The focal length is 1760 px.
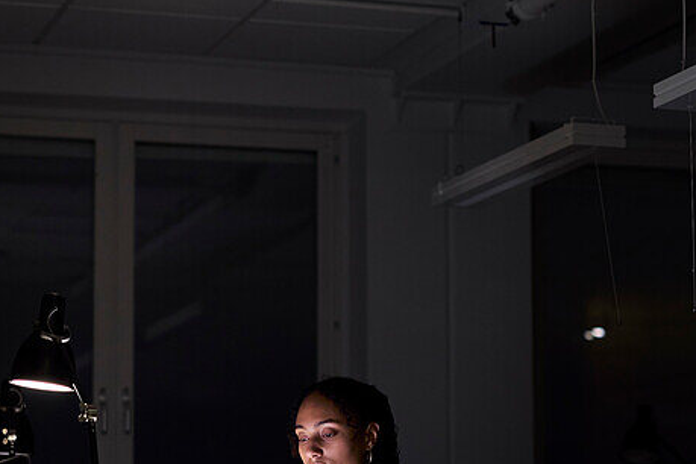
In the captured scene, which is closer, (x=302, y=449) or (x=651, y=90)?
(x=302, y=449)

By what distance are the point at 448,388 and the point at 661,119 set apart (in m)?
1.55

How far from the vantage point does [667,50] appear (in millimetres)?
6897

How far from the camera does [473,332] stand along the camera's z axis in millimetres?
7113

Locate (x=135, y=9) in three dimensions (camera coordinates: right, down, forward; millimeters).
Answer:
(-755, -790, 6388)

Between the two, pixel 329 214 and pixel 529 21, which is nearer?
pixel 529 21

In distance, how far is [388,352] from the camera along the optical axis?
701 centimetres

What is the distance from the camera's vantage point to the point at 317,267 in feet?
24.0

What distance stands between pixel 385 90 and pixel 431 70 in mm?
454

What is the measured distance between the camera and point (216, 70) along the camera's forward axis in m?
7.06

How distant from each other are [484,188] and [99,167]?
1754mm

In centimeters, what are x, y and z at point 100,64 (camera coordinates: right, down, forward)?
(-96, -65, 698)

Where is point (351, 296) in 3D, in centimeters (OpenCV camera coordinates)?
(1, 27, 724)

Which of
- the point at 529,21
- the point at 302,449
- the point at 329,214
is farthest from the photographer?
the point at 329,214

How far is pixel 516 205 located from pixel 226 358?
1.34 metres

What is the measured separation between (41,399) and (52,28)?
57.7 inches

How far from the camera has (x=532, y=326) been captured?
23.9ft

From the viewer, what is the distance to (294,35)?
670 centimetres

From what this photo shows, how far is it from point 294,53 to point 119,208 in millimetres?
938

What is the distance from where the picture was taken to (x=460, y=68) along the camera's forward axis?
677 cm

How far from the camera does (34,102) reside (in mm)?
6980

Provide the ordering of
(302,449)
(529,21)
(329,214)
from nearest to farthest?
(302,449)
(529,21)
(329,214)
